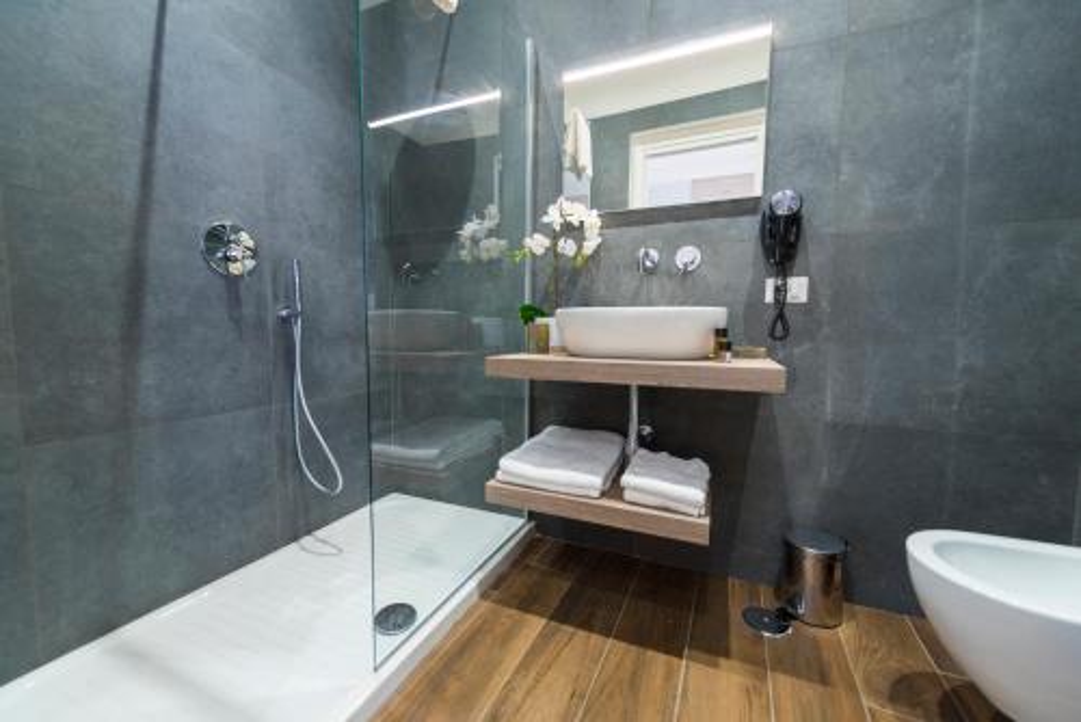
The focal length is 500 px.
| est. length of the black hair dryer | 0.44 metres. |
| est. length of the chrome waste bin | 0.27 metres. |
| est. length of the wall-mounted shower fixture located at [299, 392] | 0.82 metres. |
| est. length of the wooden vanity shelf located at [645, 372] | 0.75 metres. |
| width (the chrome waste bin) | 0.18 metres. |
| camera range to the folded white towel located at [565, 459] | 1.47 metres. |
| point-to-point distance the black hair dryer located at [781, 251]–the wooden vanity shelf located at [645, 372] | 0.62 metres. |
